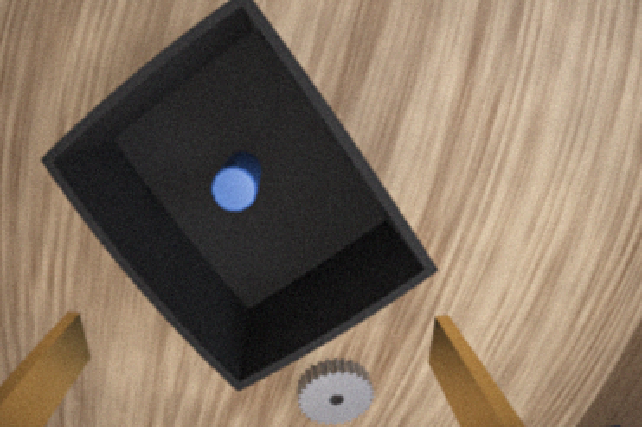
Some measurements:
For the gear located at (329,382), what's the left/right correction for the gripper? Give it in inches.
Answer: 1.5 inches right
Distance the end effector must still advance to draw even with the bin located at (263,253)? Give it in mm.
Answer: 153 millimeters
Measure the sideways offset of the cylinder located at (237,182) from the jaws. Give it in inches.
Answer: 0.6 inches left
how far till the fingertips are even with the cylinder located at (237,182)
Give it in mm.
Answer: 102 millimeters
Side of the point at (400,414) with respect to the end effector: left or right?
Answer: right
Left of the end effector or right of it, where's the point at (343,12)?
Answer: right
